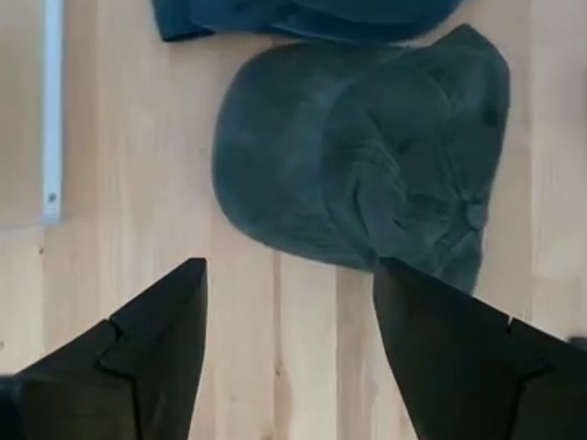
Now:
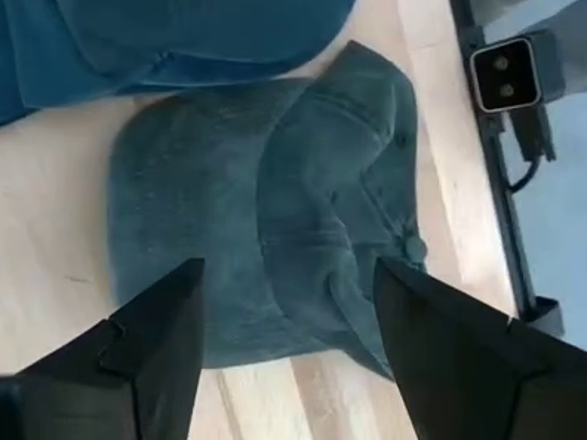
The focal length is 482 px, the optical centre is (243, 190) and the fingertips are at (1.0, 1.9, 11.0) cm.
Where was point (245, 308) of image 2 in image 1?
[299, 200]
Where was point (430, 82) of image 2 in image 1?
[550, 76]
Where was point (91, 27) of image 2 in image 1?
out of view
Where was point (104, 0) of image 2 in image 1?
out of view
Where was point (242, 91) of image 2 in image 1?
[355, 49]
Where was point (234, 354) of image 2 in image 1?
[287, 241]
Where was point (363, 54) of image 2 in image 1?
[468, 34]
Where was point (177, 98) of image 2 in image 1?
[302, 45]
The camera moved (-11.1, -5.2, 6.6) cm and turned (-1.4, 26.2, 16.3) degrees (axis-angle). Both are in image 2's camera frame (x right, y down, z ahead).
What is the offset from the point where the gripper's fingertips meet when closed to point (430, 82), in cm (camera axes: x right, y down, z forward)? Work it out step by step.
Same point in image 1: (550, 76)
Lens distortion: small
Corrected for the turn = (550, 76) rotated by (1.4, -26.2, -16.3) degrees = (262, 38)
Parallax in x = 262 - 430 = -168 px
Pixels from centre = 262 - 243 = 19 px
Depth = (focal length * move right - pixels from centre * move ahead) / parallax = (482 * (-11.1) - 19 * 6.6) / (-168) = (-5350.2 - 125.4) / (-168) = -5475.6 / (-168) = 32.6 cm
Right of the camera = (x - centre x) * depth / focal length = (430 - 243) * 32.6 / 482 = 12.6 cm
Down from the camera = (y - centre y) * depth / focal length = (82 - 190) * 32.6 / 482 = -7.3 cm
From the fingertips = (right, down, depth) - fingertips = (12.6, -7.3, 32.6) - (1.0, 1.9, 11.0) = (11.6, -9.2, 21.6) cm
If I closed now, would that point be between the fingertips? no
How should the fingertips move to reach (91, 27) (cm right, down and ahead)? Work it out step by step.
Same point in image 1: out of view, so can't triangulate
Depth by eye ≈ 18.3 cm
Right of the camera = (x - centre x) * depth / focal length = (91 - 243) * 18.3 / 482 = -5.8 cm
Down from the camera = (y - centre y) * depth / focal length = (27 - 190) * 18.3 / 482 = -6.2 cm
From the fingertips = (right, down, depth) - fingertips = (-5.8, -6.2, 18.3) - (1.0, 1.9, 11.0) = (-6.8, -8.1, 7.3) cm
If I closed now, would that point be between the fingertips? no
